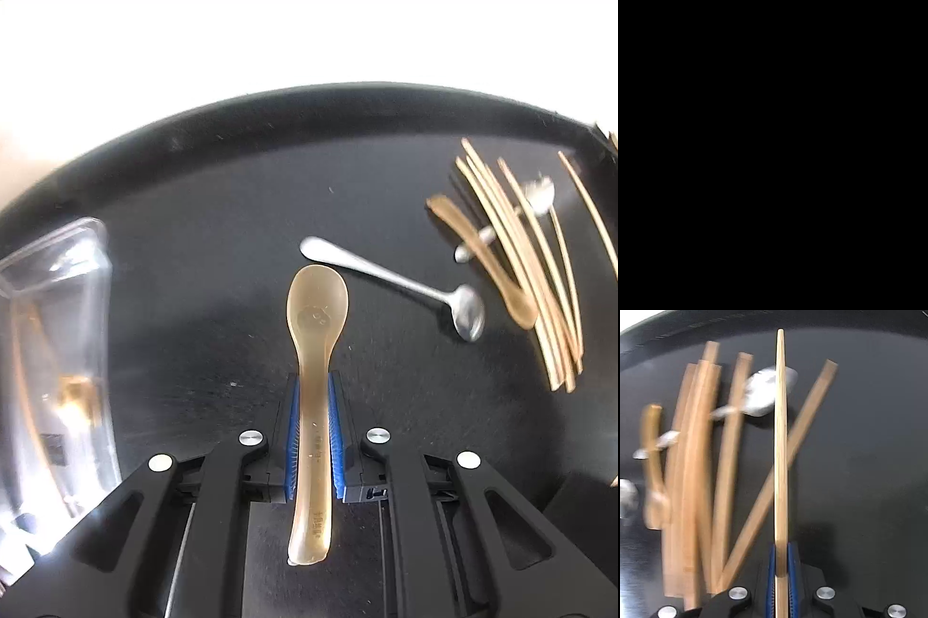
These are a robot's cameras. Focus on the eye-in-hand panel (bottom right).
Report the depth value at the single chopstick at (x=781, y=473). Tell me briefly.
It's about 13.3 cm away.
Report the point-to-point distance between the single chopstick at (x=781, y=473) and the spot at (x=743, y=417). Tell me briefly.
approx 8.7 cm
I'd like to know the distance between the spot at (x=625, y=402) and the spot at (x=676, y=338). Tell me briefly.
About 11.2 cm apart.
Work out how far the spot at (x=804, y=345) is from the camera's viewpoint. Tell me briefly.
22.1 cm or so.
How do the spot at (x=676, y=338) and the spot at (x=720, y=440) compare, which is closer to the camera? Tell me briefly.
The spot at (x=720, y=440) is in front.
Tell me how far into the scene the spot at (x=625, y=402) sits, measured from the camera. Tell me briefly.
23.6 cm from the camera.
What depth does the camera see the spot at (x=743, y=417) at? Tell me briefly.
I'd estimate 19.8 cm.
